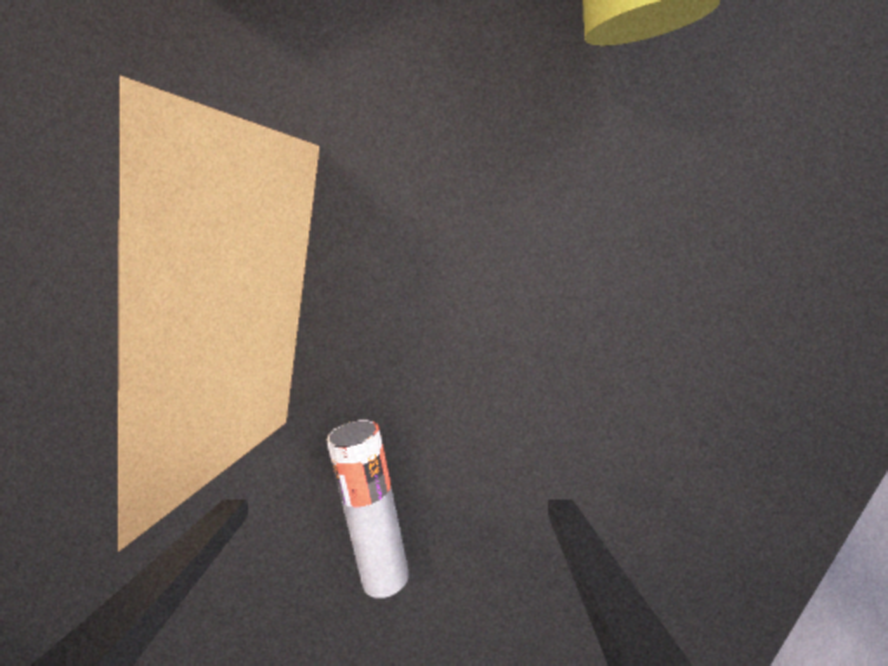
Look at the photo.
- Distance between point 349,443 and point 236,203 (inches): 3.2
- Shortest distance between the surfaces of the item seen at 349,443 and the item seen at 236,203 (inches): 0.7
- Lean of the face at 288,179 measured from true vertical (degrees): 14
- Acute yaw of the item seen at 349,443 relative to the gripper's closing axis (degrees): 82
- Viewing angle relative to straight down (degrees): 17
